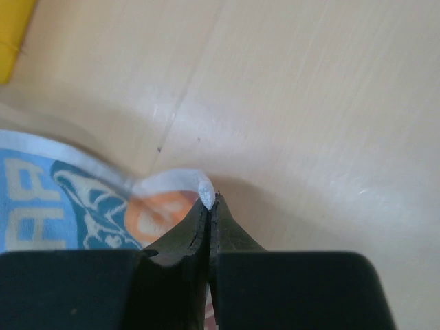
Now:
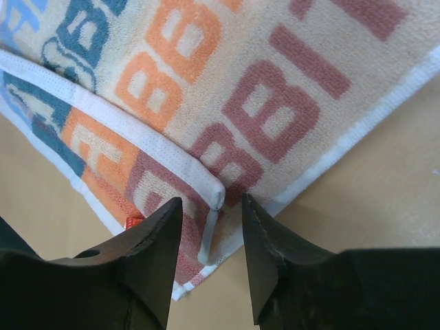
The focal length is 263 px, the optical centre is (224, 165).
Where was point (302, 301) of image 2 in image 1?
on the gripper
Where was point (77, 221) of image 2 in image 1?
out of view
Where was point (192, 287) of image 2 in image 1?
out of view
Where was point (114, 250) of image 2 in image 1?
on the gripper
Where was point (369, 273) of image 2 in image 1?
on the gripper
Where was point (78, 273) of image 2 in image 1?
on the gripper
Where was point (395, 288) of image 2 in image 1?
on the gripper
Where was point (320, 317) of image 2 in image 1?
on the gripper
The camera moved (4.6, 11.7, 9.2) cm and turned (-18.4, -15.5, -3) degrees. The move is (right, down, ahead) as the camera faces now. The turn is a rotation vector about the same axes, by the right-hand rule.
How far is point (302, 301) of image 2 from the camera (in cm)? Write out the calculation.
Same point in image 1: it moves with the camera, so can't triangulate
Depth: about 4.5 cm
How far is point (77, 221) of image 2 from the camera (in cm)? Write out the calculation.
Same point in image 1: out of view, so can't triangulate
Depth: about 22.2 cm
